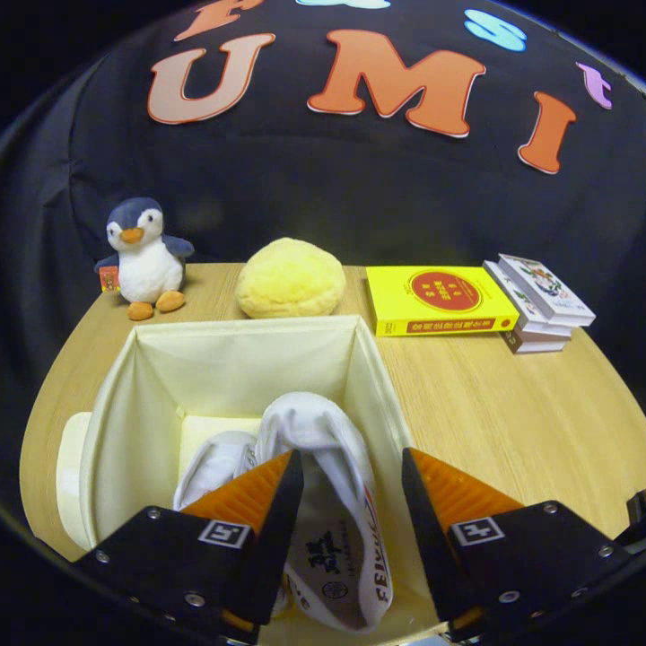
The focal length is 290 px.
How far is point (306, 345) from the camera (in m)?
0.234
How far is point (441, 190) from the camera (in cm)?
59.3
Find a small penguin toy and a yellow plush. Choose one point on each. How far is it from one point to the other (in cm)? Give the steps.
Small penguin toy: pixel (151, 254), depth ≈ 37.4 cm
Yellow plush: pixel (291, 281), depth ≈ 38.4 cm
Gap in the image plane ≈ 24.5 cm
Depth gap = 38.4 - 37.4 = 1.0 cm
Distance = sqrt(gap in the image plane^2 + depth gap^2) = sqrt(24.5^2 + 1.0^2) = 24.5 cm
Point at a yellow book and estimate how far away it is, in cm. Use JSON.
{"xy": [431, 299], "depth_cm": 48.1}
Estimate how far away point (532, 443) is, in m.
0.331
